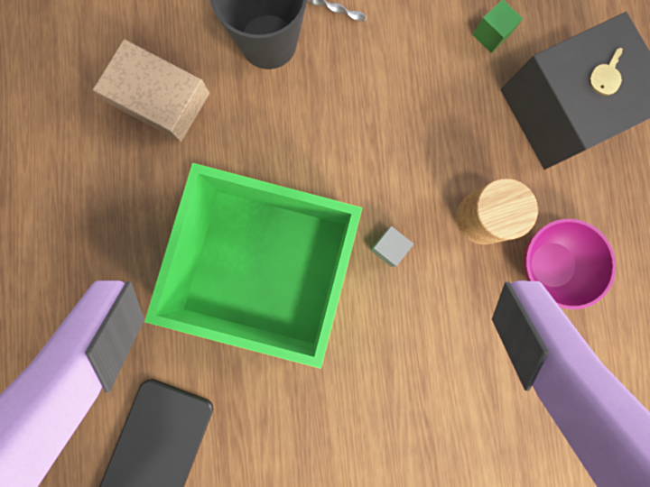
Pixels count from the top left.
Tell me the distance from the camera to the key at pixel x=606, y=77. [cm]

37.9

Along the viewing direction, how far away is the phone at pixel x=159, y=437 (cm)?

40.2

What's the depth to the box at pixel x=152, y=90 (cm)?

41.0

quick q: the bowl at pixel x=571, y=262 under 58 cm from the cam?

yes

